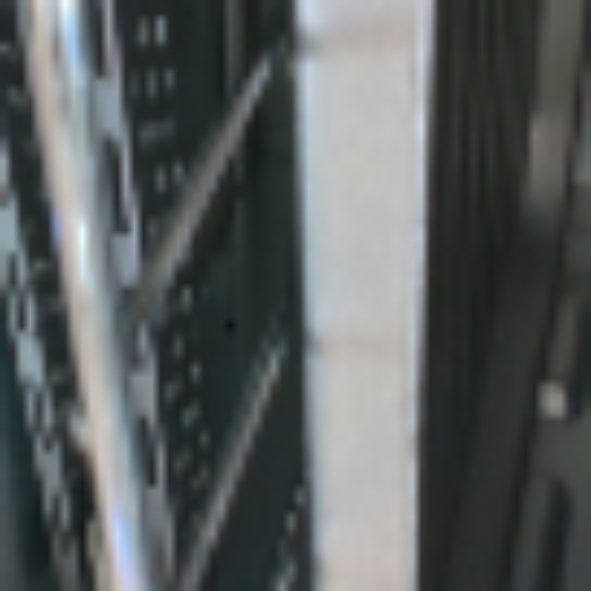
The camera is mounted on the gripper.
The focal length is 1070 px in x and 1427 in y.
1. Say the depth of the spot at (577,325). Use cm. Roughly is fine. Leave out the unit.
29
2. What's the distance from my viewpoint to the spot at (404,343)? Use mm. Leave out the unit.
95
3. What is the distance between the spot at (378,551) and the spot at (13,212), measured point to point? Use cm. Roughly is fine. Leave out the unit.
11
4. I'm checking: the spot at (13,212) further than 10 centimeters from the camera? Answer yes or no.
Yes
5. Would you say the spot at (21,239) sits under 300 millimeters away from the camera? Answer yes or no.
Yes
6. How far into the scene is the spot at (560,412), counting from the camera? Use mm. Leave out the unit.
268
